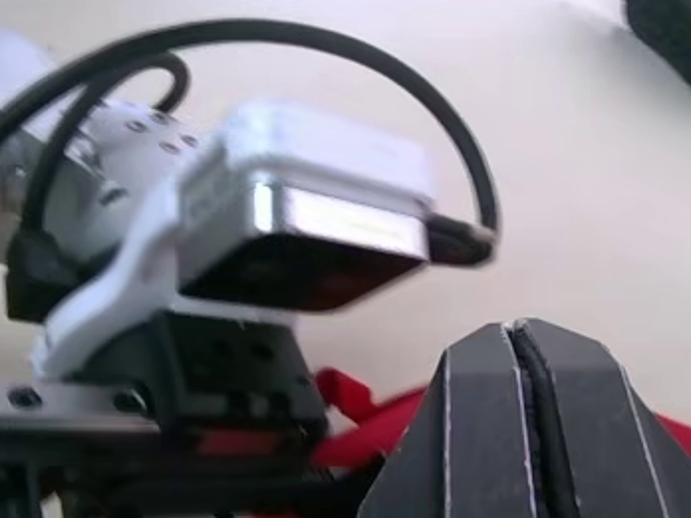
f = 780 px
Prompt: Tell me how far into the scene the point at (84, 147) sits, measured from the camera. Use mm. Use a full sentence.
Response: The distance from the camera to the point at (84, 147) is 237 mm.

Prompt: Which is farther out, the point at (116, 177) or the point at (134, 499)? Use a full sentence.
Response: Of the two, the point at (116, 177) and the point at (134, 499), the farther is the point at (116, 177).

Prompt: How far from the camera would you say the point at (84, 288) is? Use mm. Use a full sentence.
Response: The camera sees the point at (84, 288) at a depth of 202 mm.

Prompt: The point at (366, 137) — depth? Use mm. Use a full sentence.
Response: From where the picture was taken, the point at (366, 137) is about 171 mm away.

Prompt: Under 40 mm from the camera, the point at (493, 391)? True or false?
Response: False.

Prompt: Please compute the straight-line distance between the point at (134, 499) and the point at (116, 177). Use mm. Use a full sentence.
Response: Taking depth into account, the point at (134, 499) and the point at (116, 177) are 97 mm apart.

